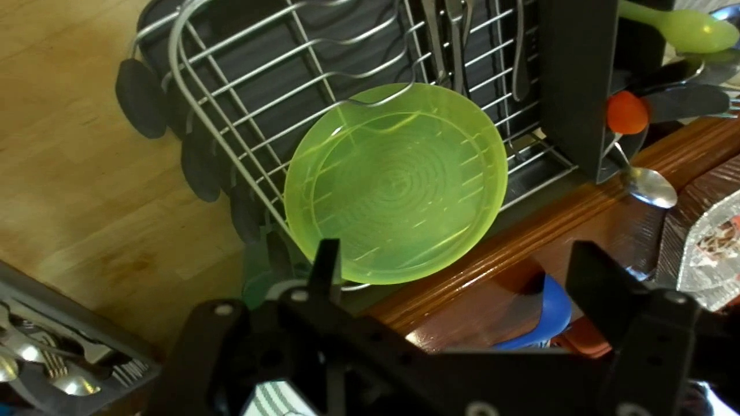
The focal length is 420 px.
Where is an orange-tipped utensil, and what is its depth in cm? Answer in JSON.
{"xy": [628, 112], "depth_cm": 35.1}
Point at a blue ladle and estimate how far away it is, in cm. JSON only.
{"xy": [551, 309], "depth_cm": 49.2}
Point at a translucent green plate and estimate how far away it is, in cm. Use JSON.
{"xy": [398, 179], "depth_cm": 36.4}
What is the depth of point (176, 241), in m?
0.471
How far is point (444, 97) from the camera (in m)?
0.362
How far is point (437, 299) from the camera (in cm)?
48.6
